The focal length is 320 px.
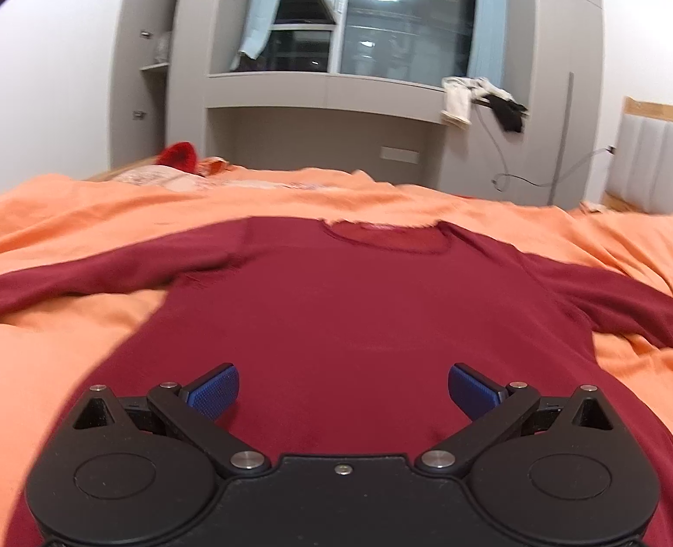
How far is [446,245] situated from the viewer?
16.24 inches

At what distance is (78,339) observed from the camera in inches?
6.81

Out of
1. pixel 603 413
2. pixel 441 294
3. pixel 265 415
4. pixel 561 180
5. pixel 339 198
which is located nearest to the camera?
pixel 603 413

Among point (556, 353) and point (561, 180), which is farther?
point (561, 180)

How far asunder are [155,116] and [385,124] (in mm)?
1593

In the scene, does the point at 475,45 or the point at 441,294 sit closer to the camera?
the point at 441,294

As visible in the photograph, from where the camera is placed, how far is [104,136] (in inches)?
55.01

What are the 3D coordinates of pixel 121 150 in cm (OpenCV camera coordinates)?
(-132.6, -77.2, 157.4)

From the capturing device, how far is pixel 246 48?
1556mm

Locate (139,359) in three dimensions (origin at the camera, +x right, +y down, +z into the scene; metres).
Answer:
(-0.114, 0.048, 0.156)

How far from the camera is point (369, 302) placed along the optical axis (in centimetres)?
27.2

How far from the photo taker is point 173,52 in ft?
4.612

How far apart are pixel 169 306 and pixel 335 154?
210.1 cm

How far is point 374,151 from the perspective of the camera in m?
2.120

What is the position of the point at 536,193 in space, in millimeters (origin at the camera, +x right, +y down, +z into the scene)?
(1180, -488, 1614)

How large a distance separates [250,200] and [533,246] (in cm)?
47.0

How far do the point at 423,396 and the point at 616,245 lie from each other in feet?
1.891

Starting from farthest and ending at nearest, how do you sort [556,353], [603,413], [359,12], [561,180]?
[359,12], [561,180], [556,353], [603,413]

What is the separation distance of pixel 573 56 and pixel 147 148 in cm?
278.0

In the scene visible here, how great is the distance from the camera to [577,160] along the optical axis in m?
1.478

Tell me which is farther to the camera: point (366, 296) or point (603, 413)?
point (366, 296)

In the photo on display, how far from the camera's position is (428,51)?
2033 millimetres

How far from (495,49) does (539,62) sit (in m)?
0.477
